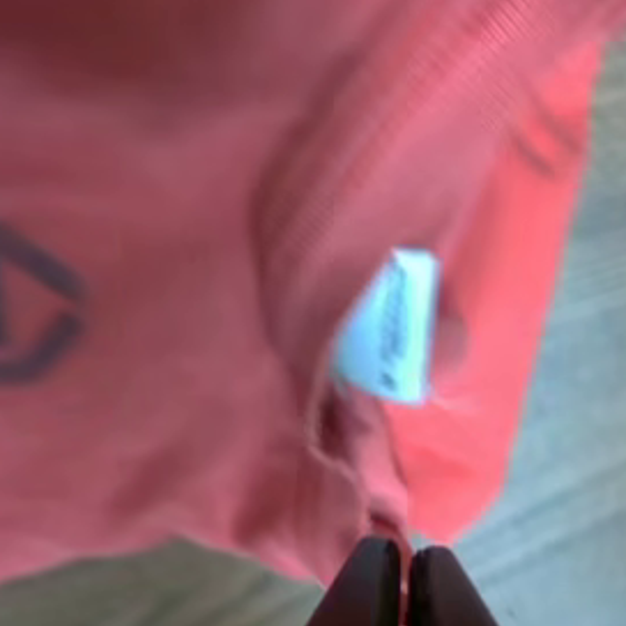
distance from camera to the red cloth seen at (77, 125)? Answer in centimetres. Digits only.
12.9
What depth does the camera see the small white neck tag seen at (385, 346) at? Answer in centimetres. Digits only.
14.6
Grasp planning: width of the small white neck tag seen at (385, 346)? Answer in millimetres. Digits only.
17
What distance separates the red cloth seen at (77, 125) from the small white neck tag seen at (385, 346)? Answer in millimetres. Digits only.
68
